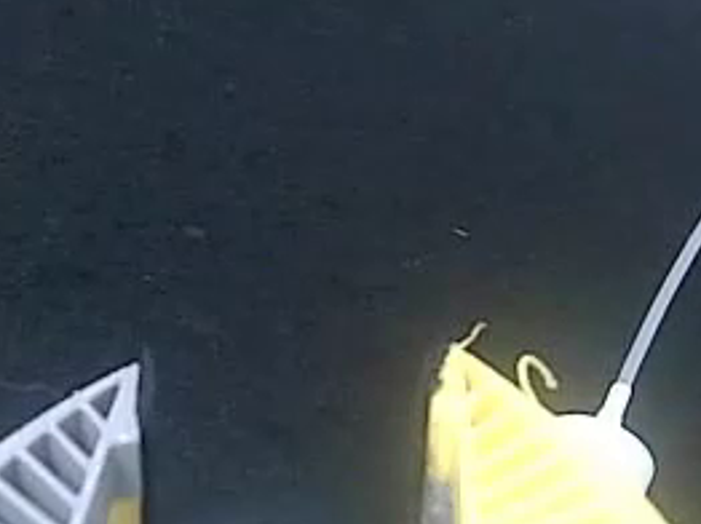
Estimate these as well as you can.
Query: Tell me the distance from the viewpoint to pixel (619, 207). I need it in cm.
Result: 35.2
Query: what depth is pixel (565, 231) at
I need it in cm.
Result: 34.1
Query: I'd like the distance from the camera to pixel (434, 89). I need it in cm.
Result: 38.1
